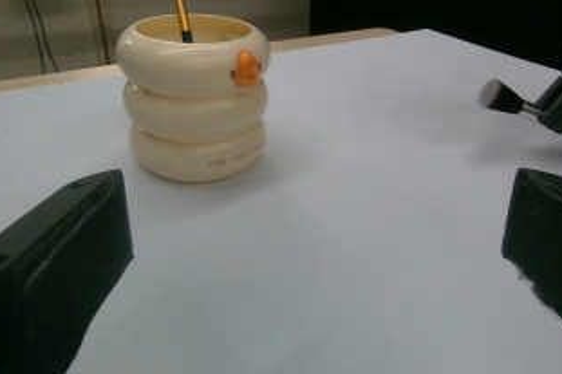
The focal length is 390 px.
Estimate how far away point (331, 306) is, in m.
0.201
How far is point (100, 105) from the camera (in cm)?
37.5
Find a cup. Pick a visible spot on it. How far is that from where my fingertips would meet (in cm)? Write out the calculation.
Where the fingertips would meet: pixel (310, 183), depth ≈ 11.4 cm
Cup: pixel (196, 96), depth ≈ 24.2 cm
Ahead = object depth - fingertip depth = 24.2 - 11.4 = 12.8 cm
Right of the fingertips ≈ -5.9 cm
Down from the fingertips ≈ -4.5 cm
Straight-line distance = sqrt(ahead^2 + right^2 + down^2) = sqrt(12.8^2 + (-5.9)^2 + (-4.5)^2) = 14.8 cm
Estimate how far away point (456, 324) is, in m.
0.195
